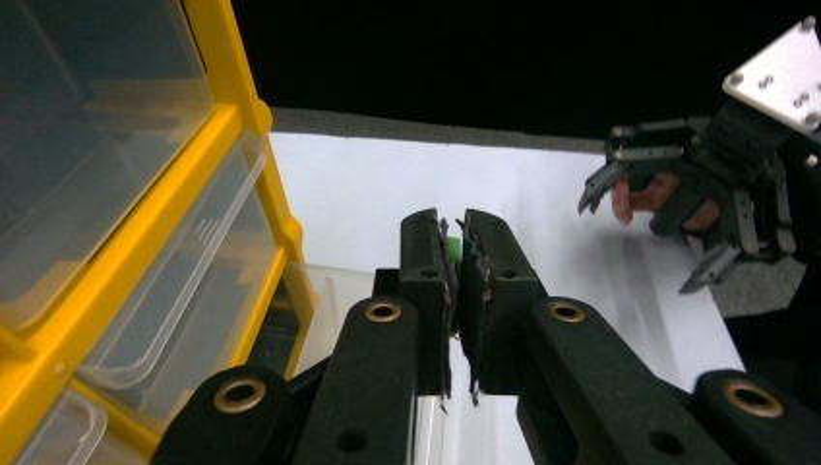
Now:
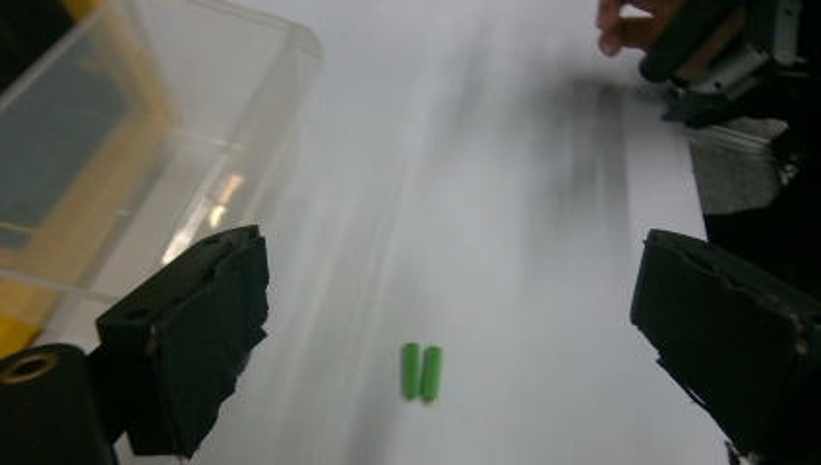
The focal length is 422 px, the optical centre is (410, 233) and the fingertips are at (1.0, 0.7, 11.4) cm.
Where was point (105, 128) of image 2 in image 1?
[292, 344]
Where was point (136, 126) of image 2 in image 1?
[301, 341]
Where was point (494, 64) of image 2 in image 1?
[538, 233]
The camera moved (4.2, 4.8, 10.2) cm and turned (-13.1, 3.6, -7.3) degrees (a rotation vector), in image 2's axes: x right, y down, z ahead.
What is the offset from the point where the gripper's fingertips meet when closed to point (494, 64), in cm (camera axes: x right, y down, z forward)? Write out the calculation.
Match in image 1: (538, 233)
Lens distortion: small
With the camera's turn undone = (538, 233) rotated by (13.1, -3.6, 7.3) degrees = (517, 151)
Shift in y = 151 − 64 = 87 px
Pixels from centre = 151 − 233 = -82 px
Depth = (focal length × move down − pixels from centre × move ahead) / shift = (422 × 4.8 − (-82) × 10.2) / 87 = (2025.6 − (-836.4)) / 87 = 2862 / 87 = 32.9 cm
Right of the camera = (x − centre x) × depth / focal length = (494 − 410) × 32.9 / 422 = 6.5 cm
Down from the camera = (y − centre y) × depth / focal length = (64 − 233) × 32.9 / 422 = -13.2 cm
From the fingertips = (right, down, depth) − fingertips = (6.5, -13.2, 32.9) − (1.0, 0.7, 11.4) = (5.5, -13.9, 21.5) cm
Between the fingers? no
